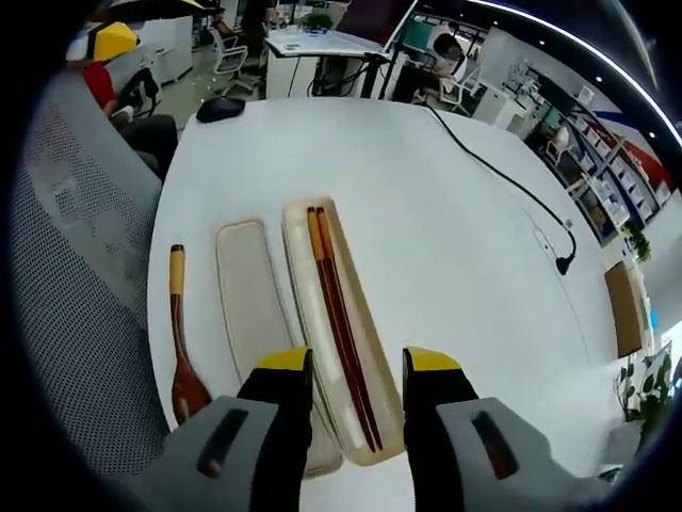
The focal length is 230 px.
**Question:** Could you check if the surface at (510, 286) is closer to the camera than 10 cm? (Y/N)
**Answer:** N

**Question:** distance from camera to the surface at (343, 267)? Answer in a sentence.
**Answer:** From the lens, the surface at (343, 267) is about 20.5 cm away.

**Question:** How much deeper does the surface at (374, 101) sit in the image than the surface at (486, 184)? Answer in a sentence.
**Answer:** Seen from the camera, the surface at (374, 101) lies further off than the surface at (486, 184) by about 9.6 cm.

**Question:** Estimate the distance between the camera and the surface at (297, 152). Answer in a sentence.
**Answer:** The surface at (297, 152) appears at a camera distance of 29.3 cm.

**Question:** please estimate depth for the surface at (347, 155)
Answer in a sentence.
**Answer:** Seen from the camera, the surface at (347, 155) lies at a depth of 31.1 cm.

**Question:** Need depth of the surface at (493, 198) from the camera. Answer in a sentence.
**Answer:** The camera is separated from the surface at (493, 198) by 34.7 cm.

**Question:** Let me check the distance from the surface at (343, 267) to the surface at (510, 286). Answer in a sentence.
**Answer:** A straight line from the surface at (343, 267) to the surface at (510, 286) would be 22.8 cm long.

